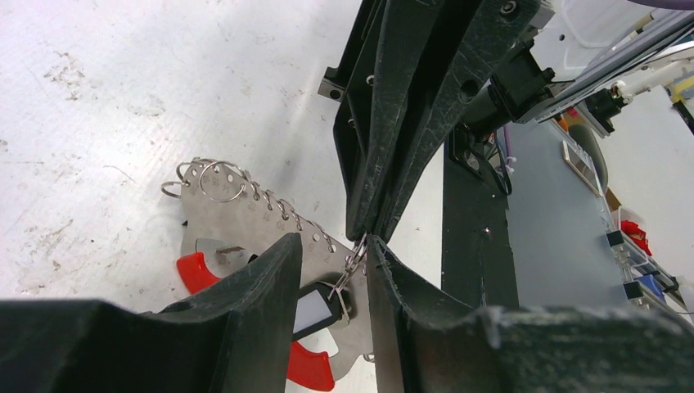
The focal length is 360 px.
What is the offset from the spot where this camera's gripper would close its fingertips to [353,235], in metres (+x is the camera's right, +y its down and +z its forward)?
(0.009, -0.002, 0.008)

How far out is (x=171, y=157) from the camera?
245 mm

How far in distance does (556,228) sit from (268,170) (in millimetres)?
524

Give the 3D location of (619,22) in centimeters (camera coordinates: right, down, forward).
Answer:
(28.2, -18.3, 35.9)

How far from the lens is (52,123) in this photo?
0.687 feet

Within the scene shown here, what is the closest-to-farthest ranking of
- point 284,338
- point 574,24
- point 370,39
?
point 284,338, point 370,39, point 574,24

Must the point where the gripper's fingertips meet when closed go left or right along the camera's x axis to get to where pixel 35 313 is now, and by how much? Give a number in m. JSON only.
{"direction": "left", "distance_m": 0.024}

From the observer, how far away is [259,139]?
29.7 centimetres

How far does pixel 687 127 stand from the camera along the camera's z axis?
2.093 meters

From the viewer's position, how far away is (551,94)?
1.429 ft

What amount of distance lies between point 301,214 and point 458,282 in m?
0.194

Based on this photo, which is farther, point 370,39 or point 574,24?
point 574,24

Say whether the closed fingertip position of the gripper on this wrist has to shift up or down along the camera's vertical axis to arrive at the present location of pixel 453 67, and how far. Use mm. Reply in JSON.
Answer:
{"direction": "up", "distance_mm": 73}

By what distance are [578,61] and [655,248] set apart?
226.9 cm

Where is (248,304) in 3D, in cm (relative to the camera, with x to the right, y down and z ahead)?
(-2.0, 2.2, 7.4)

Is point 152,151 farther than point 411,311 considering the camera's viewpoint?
Yes

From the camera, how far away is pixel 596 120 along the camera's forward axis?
1.265 meters

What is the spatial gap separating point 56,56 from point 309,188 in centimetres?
19.5

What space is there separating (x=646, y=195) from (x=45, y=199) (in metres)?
2.772

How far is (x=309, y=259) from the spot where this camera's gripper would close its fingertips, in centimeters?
3.4

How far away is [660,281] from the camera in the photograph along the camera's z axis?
788 mm

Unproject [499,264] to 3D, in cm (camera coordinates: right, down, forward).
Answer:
(19.2, 7.8, 43.8)

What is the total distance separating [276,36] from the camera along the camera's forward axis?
1.214 feet

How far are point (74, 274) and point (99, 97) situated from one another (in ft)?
0.392

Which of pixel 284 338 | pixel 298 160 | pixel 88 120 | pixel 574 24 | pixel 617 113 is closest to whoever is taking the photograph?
pixel 284 338

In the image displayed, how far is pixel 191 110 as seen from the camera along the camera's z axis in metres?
0.271
